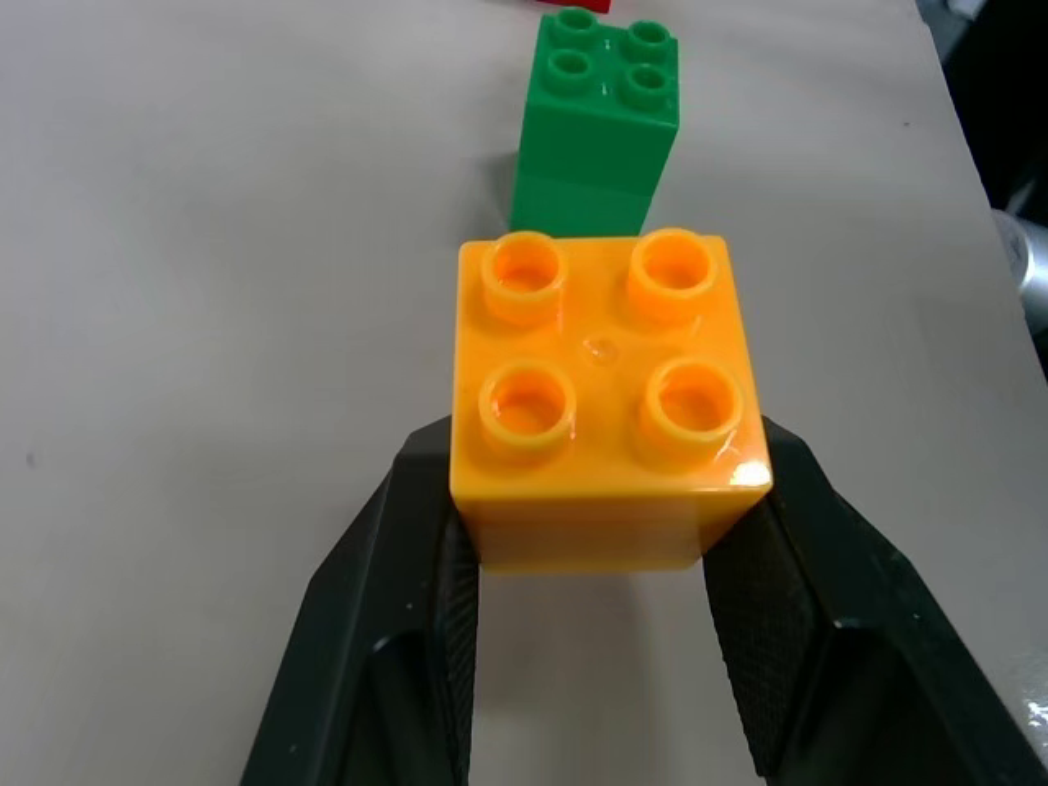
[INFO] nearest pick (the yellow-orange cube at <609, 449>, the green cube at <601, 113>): yellow-orange cube
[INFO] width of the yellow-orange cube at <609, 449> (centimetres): 3.4
